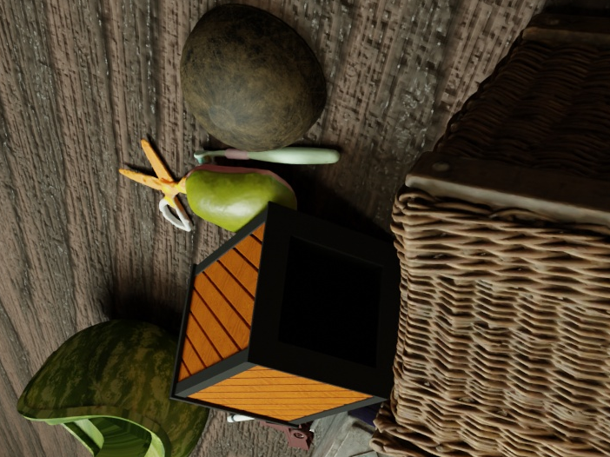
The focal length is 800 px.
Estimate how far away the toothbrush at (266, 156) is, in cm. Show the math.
Edge pixels: (193, 155), (340, 155)
True span across the line of sight ≈ 12.8 cm
Apparent span = 340 − 193 = 147 px
Depth = focal length × true span / apparent span = 800 × 12.8 / 147 = 69.7 cm
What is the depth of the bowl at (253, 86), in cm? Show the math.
Edge pixels: (180, 80), (326, 80)
True span across the line of sight ≈ 11.4 cm
Apparent span = 326 − 180 = 146 px
Depth = focal length × true span / apparent span = 800 × 11.4 / 146 = 62.5 cm
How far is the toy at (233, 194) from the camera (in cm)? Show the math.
Edge pixels: (184, 194), (297, 204)
True span across the line of sight ≈ 10.3 cm
Apparent span = √((297 − 184)² + (204 − 194)²) = 113 px
Depth = focal length × true span / apparent span = 800 × 10.3 / 113 = 72.9 cm
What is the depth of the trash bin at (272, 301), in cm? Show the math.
Edge pixels: (182, 314), (398, 314)
True span across the line of sight ≈ 19.8 cm
Apparent span = 398 − 182 = 216 px
Depth = focal length × true span / apparent span = 800 × 19.8 / 216 = 73.3 cm
